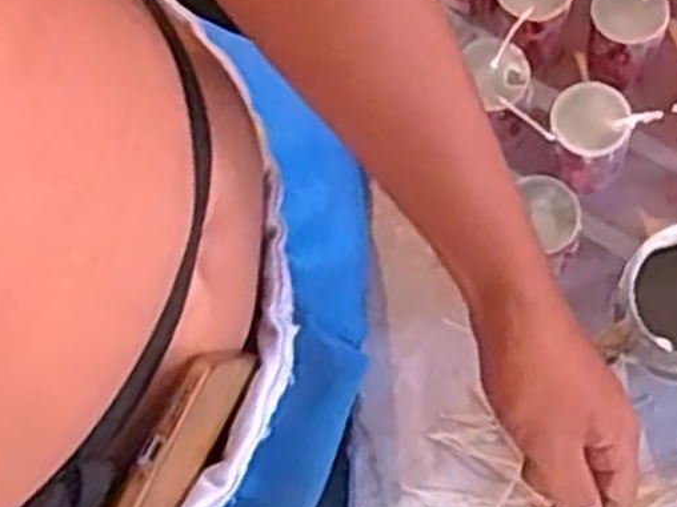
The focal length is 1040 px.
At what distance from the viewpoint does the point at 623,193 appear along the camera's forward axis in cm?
71.5

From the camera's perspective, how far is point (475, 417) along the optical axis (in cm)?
71.2

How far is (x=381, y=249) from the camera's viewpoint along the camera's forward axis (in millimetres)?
749

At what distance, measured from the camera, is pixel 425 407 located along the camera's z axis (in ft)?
2.352

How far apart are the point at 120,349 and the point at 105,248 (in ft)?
0.132

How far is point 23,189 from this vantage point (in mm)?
357

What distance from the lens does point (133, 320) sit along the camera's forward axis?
0.400 m

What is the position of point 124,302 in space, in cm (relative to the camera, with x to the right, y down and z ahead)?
(-6.9, 1.5, 39.1)

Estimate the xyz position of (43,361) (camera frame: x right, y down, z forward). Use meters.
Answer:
(-0.090, 0.033, 0.374)

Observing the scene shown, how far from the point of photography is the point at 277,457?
56.6 centimetres

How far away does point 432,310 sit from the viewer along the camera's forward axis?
742mm

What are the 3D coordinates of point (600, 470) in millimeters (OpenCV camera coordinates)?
(131, 108, 519)

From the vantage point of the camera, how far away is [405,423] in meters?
0.716
